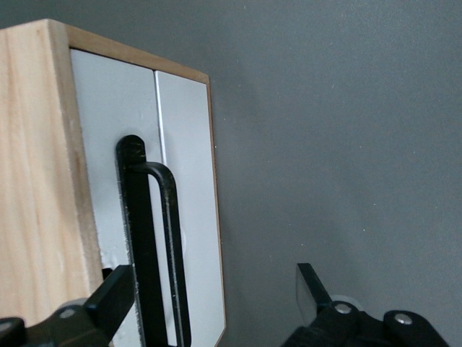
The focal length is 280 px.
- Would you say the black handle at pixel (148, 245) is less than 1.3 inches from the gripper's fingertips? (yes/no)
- no
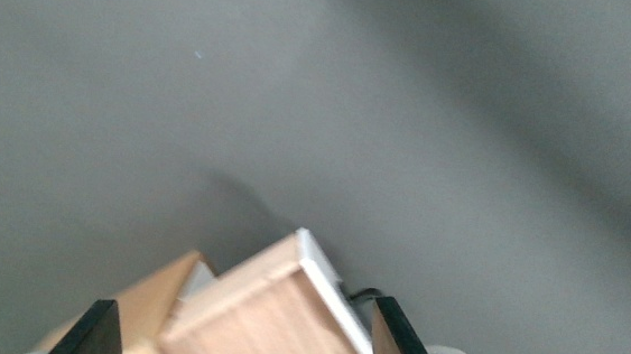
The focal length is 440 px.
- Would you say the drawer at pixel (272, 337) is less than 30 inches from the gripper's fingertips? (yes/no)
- yes
